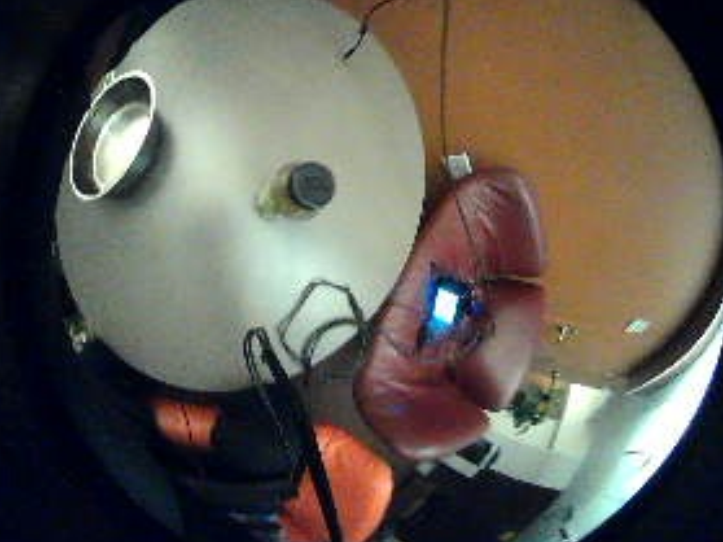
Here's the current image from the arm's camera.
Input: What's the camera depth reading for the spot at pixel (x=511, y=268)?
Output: 68.1 cm
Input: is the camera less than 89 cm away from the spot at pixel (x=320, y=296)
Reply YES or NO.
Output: YES
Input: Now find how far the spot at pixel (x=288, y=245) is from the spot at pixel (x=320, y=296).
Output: 11.5 cm
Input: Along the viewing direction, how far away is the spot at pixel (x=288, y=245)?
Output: 32.9 cm
